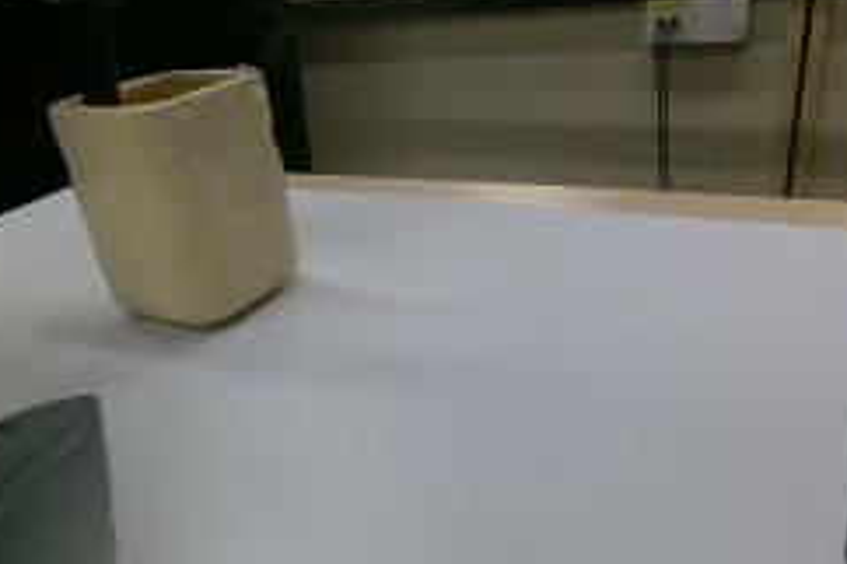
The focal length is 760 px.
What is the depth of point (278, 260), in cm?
39.2
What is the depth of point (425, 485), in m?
0.250
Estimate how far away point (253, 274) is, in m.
0.380
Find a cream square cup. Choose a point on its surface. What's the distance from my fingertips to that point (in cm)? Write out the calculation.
Where the fingertips would meet: at (468, 414), depth ≈ 11.2 cm
Cream square cup: at (169, 152), depth ≈ 32.7 cm
Ahead = object depth - fingertip depth = 32.7 - 11.2 = 21.5 cm
Right of the fingertips ≈ -11.2 cm
Down from the fingertips ≈ -10.0 cm
Distance = sqrt(ahead^2 + right^2 + down^2) = sqrt(21.5^2 + (-11.2)^2 + (-10.0)^2) = 26.2 cm
